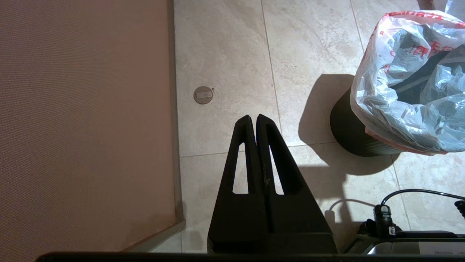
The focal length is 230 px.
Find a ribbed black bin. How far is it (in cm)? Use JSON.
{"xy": [364, 146], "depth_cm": 59.3}
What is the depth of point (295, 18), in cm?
80.6
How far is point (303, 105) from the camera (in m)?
0.715
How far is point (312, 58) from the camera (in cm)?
76.0
